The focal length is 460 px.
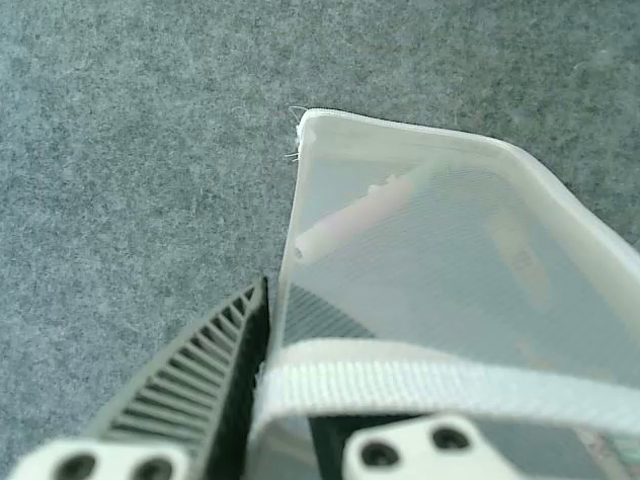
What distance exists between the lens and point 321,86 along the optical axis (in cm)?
25.9

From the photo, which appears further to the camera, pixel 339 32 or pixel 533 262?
pixel 339 32

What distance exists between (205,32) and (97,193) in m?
0.110

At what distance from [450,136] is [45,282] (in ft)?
0.777

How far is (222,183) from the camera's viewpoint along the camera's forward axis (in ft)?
0.850

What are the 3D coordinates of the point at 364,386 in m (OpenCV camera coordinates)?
(0.007, 0.022, 0.068)

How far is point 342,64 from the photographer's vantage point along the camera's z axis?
25.9cm

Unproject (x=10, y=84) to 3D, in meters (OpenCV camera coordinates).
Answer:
(-0.178, -0.089, 0.263)

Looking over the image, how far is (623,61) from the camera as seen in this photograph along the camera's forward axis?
25.2cm

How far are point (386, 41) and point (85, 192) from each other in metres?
0.191

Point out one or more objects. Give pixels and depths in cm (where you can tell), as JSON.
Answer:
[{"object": "pale pen-like stick", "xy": [350, 214], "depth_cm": 19.4}, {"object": "translucent mesh pouch", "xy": [431, 291]}]

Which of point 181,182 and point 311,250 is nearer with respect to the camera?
point 311,250

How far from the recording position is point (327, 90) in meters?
0.259

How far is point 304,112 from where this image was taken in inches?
10.19

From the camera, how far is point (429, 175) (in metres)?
0.200

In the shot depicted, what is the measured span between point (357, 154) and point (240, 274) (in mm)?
102

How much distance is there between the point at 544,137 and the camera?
25.4 cm

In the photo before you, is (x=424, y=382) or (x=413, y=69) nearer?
(x=424, y=382)
